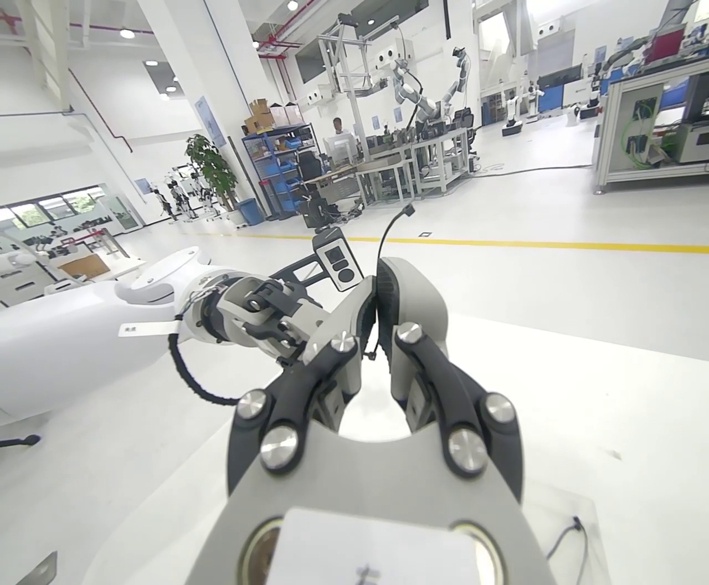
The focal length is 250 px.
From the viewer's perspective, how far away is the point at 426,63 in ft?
16.669

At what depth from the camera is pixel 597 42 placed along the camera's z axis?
428.9 cm

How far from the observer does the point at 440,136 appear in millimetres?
3614

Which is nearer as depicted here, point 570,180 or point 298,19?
point 570,180

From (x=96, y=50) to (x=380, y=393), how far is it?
26.986 feet

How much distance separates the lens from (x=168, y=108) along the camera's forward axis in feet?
18.139

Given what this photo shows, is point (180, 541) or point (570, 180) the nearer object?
point (180, 541)

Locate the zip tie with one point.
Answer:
(382,243)

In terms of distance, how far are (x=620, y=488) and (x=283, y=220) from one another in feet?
16.917

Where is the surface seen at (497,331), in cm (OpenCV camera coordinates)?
(23.7, 11.3, 47.8)

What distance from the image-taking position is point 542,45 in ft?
15.573

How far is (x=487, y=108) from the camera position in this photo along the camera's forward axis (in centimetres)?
562.3

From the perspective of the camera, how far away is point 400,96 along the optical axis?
3165 millimetres

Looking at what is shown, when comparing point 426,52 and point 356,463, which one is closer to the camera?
point 356,463

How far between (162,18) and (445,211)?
4.915 metres

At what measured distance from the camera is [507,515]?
49 mm

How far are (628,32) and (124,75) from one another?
30.785 feet

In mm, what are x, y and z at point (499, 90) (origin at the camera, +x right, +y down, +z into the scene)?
(2644, -3913, 5275)
